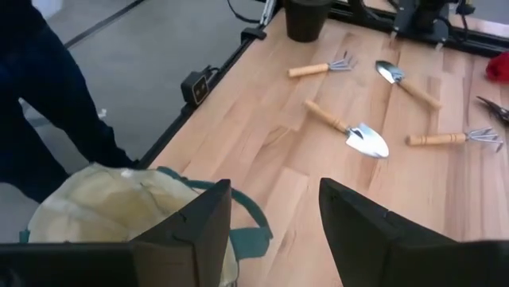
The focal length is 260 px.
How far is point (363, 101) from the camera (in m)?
0.515
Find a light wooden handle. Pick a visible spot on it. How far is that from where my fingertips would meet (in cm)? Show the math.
Where the fingertips would meet: pixel (276, 189), depth ≈ 10.9 cm
Light wooden handle: pixel (326, 116), depth ≈ 47.0 cm
Forward = object depth − fingertip depth = 47.0 − 10.9 = 36.1 cm
Right of the fingertips ≈ 12.5 cm
Down from the fingertips ≈ -7.0 cm
Straight-line distance = √(forward² + right² + down²) = √(36.1² + 12.5² + (-7.0)²) = 38.8 cm
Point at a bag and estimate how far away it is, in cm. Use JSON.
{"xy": [110, 202], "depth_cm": 29.4}
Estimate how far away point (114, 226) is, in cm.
32.1
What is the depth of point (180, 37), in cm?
209.5
